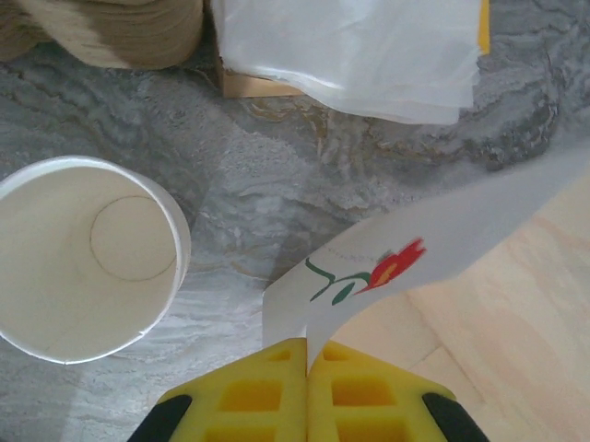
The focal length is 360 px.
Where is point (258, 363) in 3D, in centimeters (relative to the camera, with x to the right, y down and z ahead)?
(-0.9, 3.0, 7.5)

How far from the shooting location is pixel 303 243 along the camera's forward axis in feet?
1.092

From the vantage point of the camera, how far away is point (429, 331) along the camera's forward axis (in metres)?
0.325

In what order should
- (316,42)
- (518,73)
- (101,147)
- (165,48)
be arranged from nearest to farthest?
(165,48), (316,42), (101,147), (518,73)

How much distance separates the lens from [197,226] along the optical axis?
1.038 ft

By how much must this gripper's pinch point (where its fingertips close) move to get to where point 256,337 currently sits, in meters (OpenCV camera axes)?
(-0.040, 0.071, 0.236)

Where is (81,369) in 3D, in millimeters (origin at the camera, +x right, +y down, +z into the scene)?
(-185, 126, 304)

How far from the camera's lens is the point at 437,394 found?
0.204ft

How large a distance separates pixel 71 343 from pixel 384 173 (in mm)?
278

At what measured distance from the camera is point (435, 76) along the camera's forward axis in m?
0.277

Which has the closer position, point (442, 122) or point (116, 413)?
point (442, 122)

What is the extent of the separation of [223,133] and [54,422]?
28.4cm

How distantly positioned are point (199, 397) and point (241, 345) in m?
0.279

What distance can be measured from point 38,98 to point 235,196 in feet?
0.579

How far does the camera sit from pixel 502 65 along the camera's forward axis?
362 mm

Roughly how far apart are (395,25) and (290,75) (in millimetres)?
97

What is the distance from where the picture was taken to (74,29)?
0.204m

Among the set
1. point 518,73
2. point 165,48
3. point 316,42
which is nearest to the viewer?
point 165,48

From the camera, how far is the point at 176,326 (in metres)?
0.317

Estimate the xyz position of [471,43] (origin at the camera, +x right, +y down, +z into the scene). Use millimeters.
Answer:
(136, -141, 283)

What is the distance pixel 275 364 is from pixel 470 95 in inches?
10.67

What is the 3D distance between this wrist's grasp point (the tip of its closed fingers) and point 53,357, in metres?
0.127

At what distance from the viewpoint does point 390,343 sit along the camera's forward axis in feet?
1.064

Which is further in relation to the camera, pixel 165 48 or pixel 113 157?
pixel 113 157

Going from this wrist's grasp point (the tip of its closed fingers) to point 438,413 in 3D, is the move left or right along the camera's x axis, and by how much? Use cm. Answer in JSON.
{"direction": "right", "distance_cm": 2.1}

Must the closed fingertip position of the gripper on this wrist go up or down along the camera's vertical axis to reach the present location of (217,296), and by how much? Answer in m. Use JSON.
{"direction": "down", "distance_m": 0.032}

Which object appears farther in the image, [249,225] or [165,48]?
[249,225]
